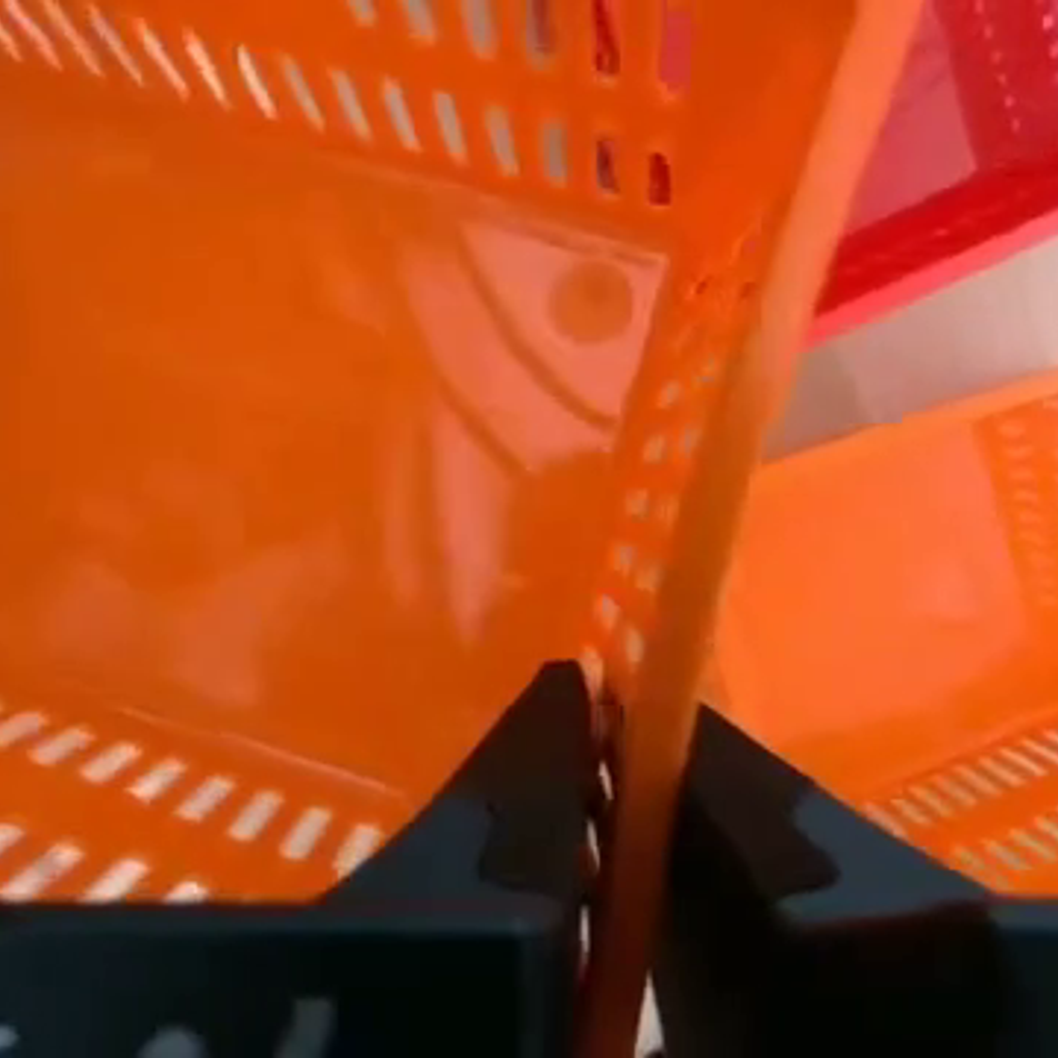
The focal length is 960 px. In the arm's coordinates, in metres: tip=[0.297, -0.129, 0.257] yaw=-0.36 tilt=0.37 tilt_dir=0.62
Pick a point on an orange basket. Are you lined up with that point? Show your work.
Orange basket: at (1044, 636)
Going straight down, the gripper lands at: (480, 602)
Error right in the image ≈ 0.178 m
Error up in the image ≈ -0.021 m
Image right, in the arm's axes = (cos(yaw), sin(yaw)) = (cos(-0.36), sin(-0.36)) = (0.936, -0.352)
Image up, in the arm's axes = (-sin(yaw), cos(yaw)) = (0.352, 0.936)
Move = error right × image right + error up × image up = 0.178 × (0.936, -0.352) + (-0.021) × (0.352, 0.936) = (0.159, -0.082) m
New position = tip + move = (0.297, -0.129) + (0.159, -0.082) = (0.456, -0.211) m
Distance to move = √(0.159² + (-0.082)²) = 0.179 m
Lined up (within 0.02 m)? 0.179 ≥ 0.02, so no
